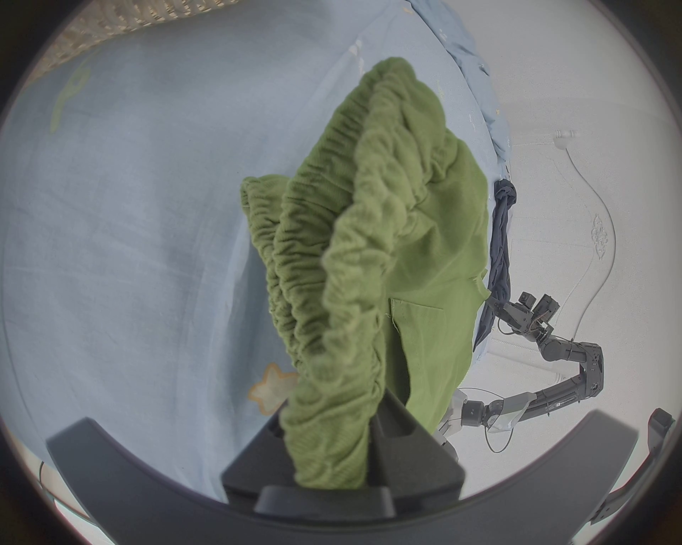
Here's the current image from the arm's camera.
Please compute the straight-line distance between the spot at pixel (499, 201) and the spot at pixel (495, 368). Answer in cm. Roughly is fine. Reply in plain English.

Somewhere around 78 cm.

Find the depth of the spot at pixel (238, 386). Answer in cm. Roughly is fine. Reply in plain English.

Depth: 8 cm.

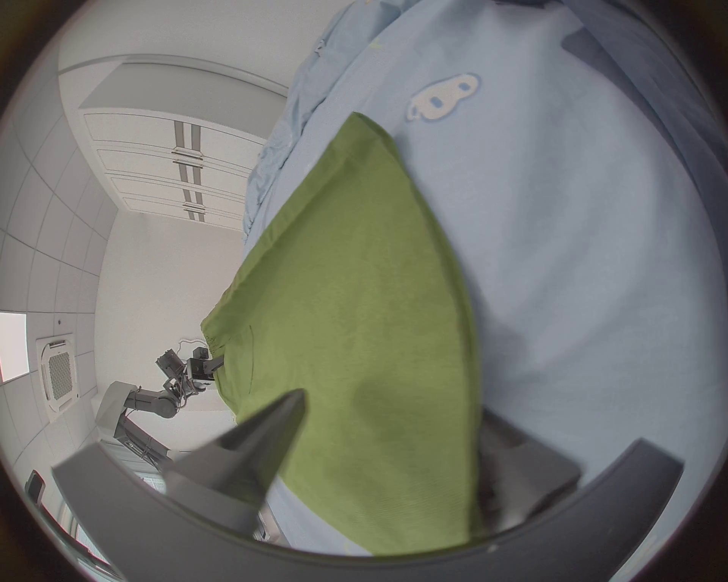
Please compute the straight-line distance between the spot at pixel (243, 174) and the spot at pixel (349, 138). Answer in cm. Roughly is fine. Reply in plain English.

Somewhere around 163 cm.

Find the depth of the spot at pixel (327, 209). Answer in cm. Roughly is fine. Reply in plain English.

Depth: 14 cm.

